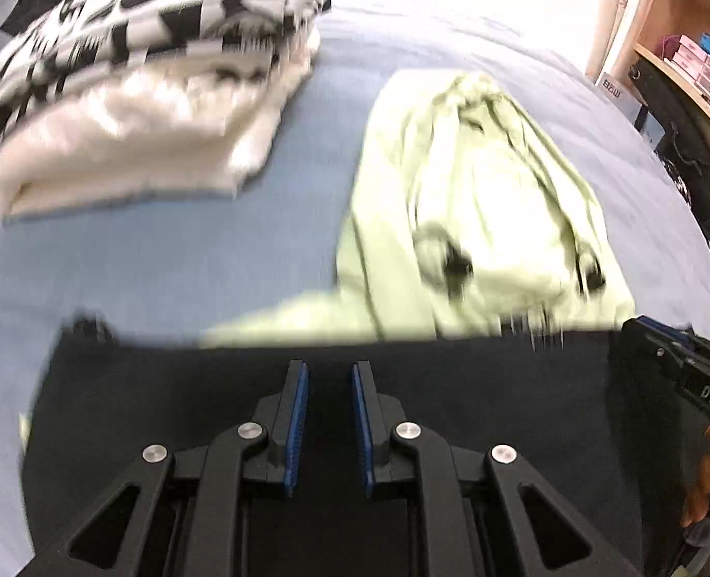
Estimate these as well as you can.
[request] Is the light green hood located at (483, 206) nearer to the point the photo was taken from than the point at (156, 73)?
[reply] no
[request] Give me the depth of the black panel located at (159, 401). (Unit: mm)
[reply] The depth is 125 millimetres.
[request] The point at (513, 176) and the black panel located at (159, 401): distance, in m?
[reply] Around 0.296 metres, point to point.
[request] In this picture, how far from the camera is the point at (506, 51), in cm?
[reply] 46.2 centimetres from the camera.
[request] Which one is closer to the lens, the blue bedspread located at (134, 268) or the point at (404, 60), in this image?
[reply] That would be the blue bedspread located at (134, 268).
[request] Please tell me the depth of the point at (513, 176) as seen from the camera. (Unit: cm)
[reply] Depth: 23.8 centimetres.
